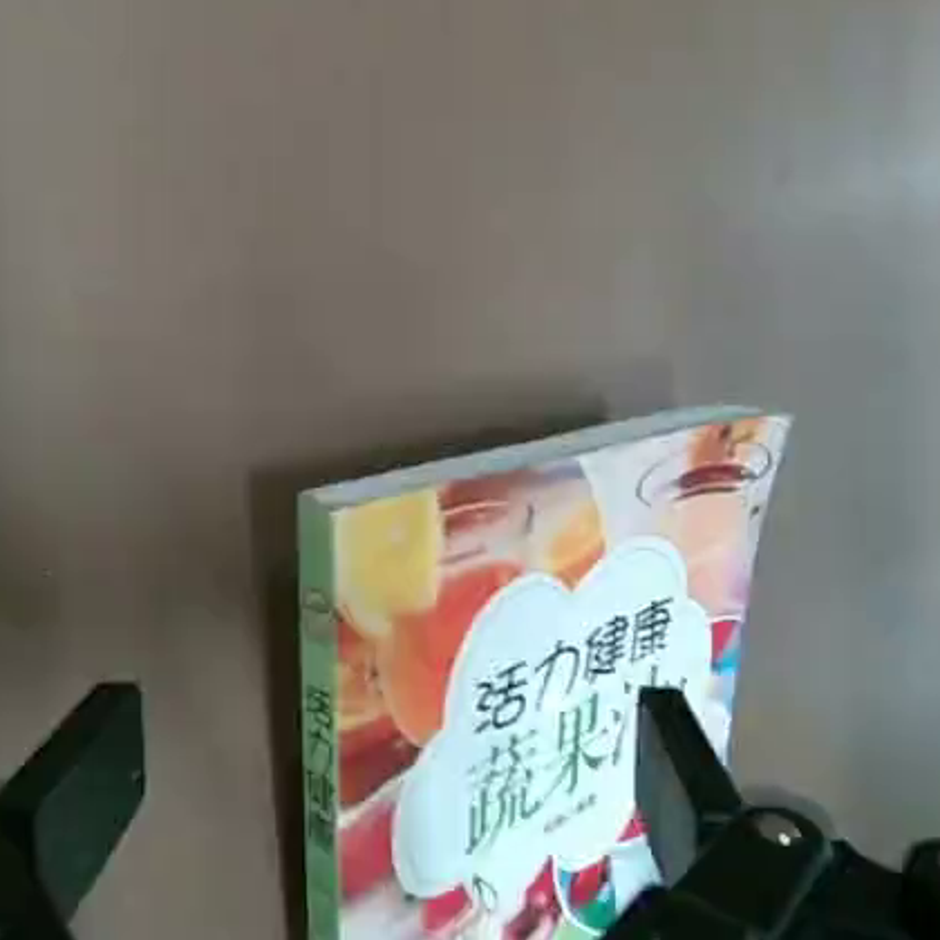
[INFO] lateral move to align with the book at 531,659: Right: 3.1 centimeters.
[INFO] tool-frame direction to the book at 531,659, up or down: Down.
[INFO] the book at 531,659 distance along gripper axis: 7.4 centimeters.
